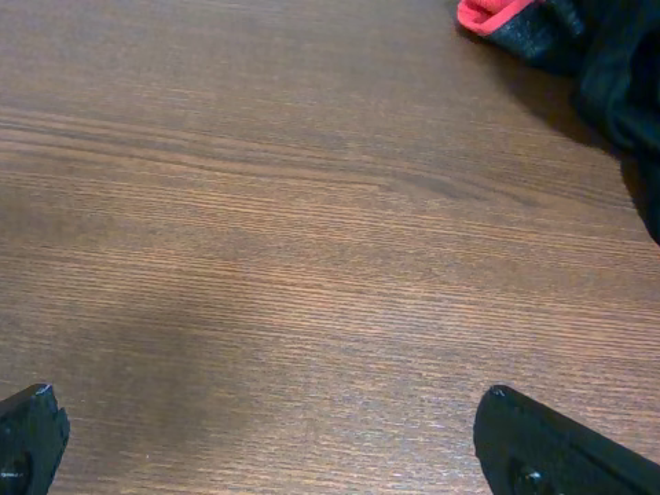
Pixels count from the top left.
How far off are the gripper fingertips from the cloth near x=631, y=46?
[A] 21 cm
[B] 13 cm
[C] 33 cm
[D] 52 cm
[C] 33 cm
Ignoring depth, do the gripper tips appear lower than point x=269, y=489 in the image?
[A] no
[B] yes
[A] no
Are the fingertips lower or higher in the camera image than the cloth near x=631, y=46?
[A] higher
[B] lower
[B] lower
